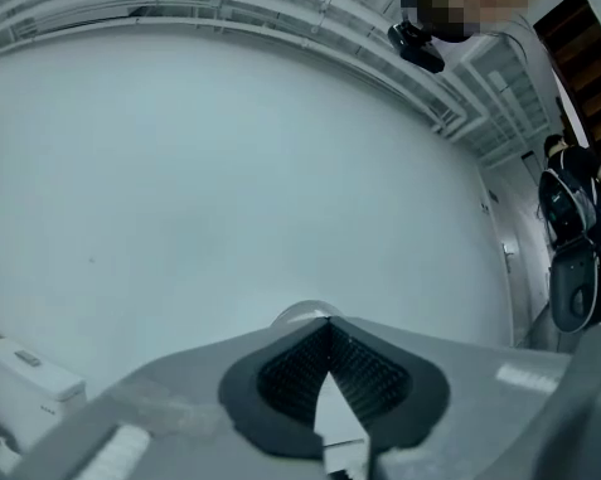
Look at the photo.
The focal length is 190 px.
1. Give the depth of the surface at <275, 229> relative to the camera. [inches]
25.1 inches, roughly.
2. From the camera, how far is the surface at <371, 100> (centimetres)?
111.6 centimetres from the camera.
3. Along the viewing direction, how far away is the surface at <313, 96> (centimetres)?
About 91.3 centimetres from the camera.
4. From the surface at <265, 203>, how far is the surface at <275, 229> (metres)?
Close to 0.102 metres.
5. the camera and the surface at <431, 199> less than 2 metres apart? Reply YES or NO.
YES.
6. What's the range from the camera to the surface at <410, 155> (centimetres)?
Roughly 106.1 centimetres.
